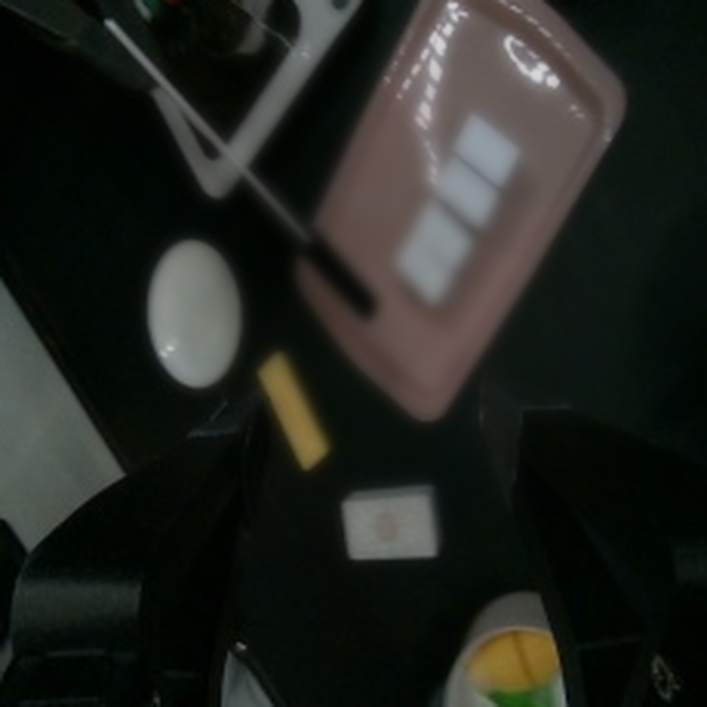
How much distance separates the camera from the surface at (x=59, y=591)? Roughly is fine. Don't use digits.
seven centimetres
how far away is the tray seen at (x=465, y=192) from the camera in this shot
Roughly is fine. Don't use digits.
thirty-six centimetres
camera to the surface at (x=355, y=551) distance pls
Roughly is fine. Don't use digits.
forty-five centimetres
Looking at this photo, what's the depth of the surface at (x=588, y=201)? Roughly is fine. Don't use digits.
thirty-six centimetres
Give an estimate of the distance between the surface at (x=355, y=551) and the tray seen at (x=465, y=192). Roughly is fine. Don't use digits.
twenty-six centimetres
